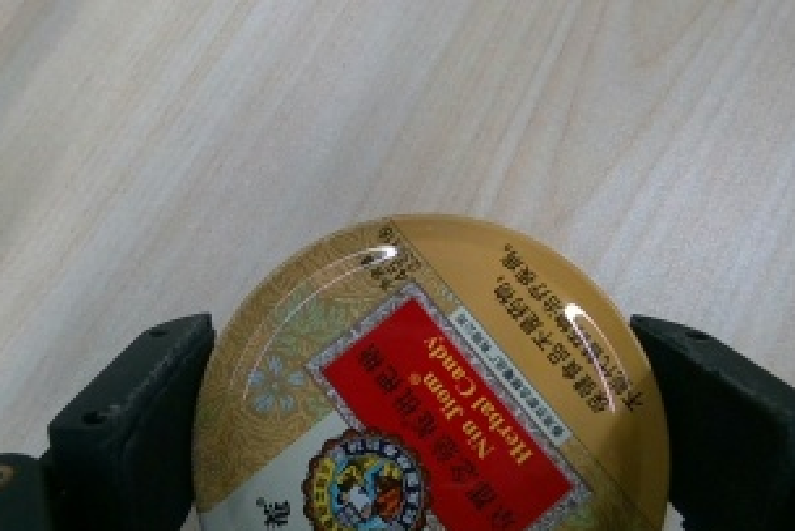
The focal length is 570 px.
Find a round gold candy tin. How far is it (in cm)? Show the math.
Pixel: (432, 445)
Edge pixels: (197, 419), (662, 419)
Size in pixels = 662 − 197 = 465 px
Real size ≈ 6.3 cm
Depth = focal length × real size / size in pixels = 570 × 6.3 / 465 = 7.7 cm
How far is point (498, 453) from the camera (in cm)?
7.3
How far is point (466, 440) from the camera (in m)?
0.074
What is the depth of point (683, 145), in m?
0.118
